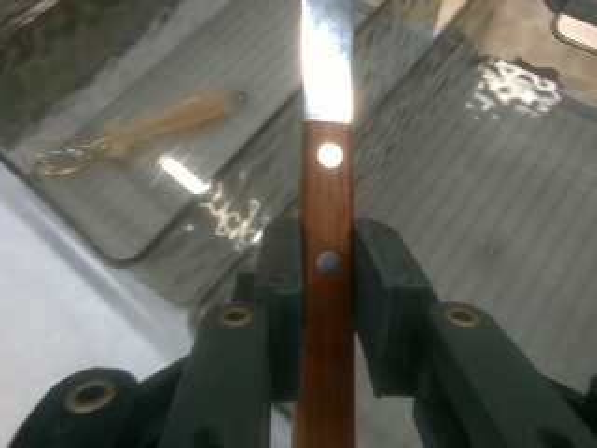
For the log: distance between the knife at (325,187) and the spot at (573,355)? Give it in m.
about 0.183 m
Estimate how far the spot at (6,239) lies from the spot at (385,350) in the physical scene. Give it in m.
about 0.256 m
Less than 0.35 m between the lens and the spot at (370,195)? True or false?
true
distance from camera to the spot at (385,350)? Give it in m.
about 0.072 m
